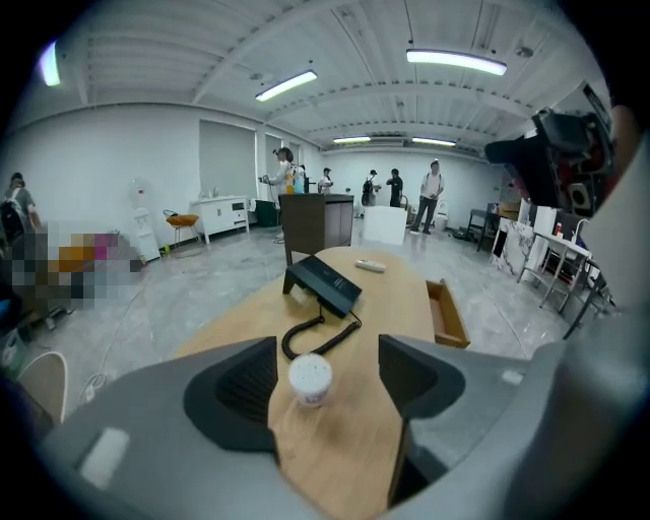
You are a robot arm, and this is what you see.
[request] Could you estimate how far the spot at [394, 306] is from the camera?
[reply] The spot at [394, 306] sits about 0.40m away.
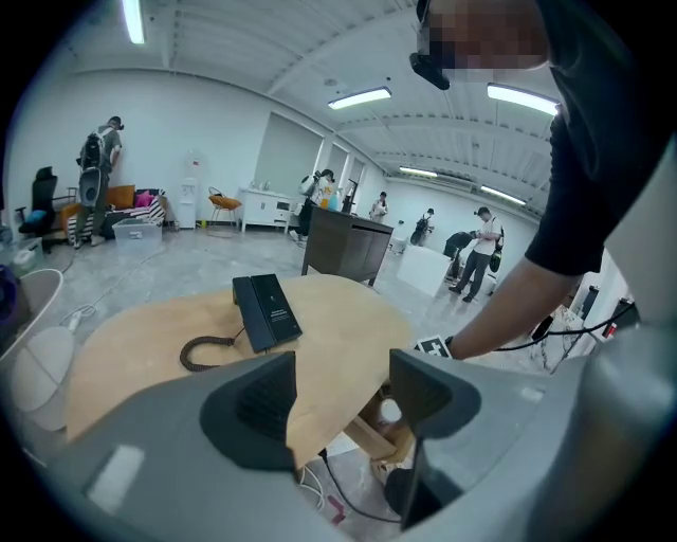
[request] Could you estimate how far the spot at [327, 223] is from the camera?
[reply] The spot at [327, 223] sits about 1.27m away.
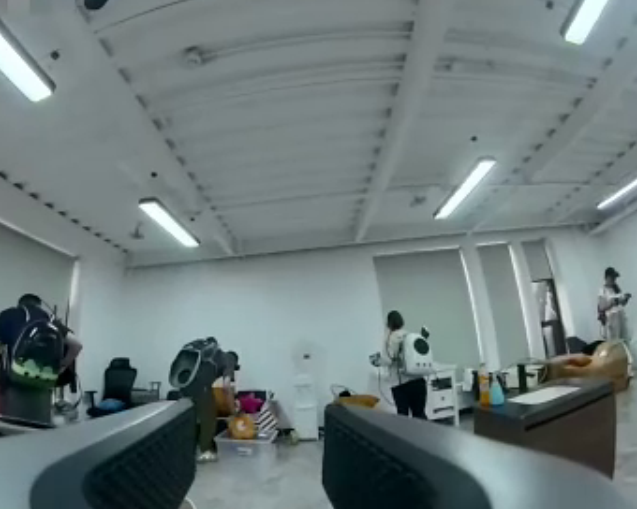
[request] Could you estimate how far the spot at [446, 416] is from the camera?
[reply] The spot at [446, 416] sits about 3.22m away.
